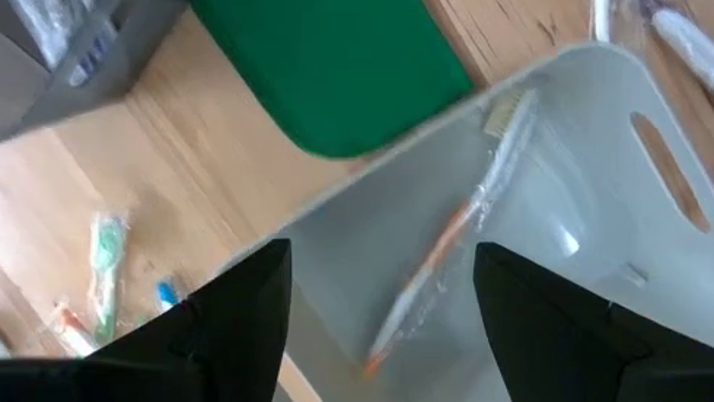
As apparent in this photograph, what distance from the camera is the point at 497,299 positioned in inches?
3.71

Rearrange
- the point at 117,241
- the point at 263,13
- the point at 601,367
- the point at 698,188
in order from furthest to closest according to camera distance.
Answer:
the point at 117,241
the point at 263,13
the point at 698,188
the point at 601,367

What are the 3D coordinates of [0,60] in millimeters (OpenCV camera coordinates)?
(-208, -82, 268)

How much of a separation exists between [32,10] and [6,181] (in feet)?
0.381

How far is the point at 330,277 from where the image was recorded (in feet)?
0.910

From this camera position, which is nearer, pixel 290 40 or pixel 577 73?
pixel 577 73

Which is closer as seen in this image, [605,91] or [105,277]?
[605,91]

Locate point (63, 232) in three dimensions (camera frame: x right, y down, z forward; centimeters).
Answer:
(-18.4, 1.9, 29.2)

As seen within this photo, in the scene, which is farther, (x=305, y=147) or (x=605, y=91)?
(x=305, y=147)

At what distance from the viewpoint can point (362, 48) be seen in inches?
9.77

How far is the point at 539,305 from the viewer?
3.05 inches

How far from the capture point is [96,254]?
0.279 meters

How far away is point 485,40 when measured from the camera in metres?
0.242

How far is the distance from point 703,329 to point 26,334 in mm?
384

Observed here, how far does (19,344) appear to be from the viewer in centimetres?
31.6

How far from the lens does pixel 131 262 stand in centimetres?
29.3

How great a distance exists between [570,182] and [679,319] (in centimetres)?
8.1

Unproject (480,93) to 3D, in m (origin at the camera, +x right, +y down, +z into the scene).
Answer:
(0.064, -0.056, 0.246)

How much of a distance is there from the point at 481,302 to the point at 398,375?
0.649 feet

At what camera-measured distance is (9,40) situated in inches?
10.39

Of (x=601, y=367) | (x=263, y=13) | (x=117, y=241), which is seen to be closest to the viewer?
(x=601, y=367)

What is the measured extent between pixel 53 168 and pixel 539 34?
289 mm

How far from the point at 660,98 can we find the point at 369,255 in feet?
0.529
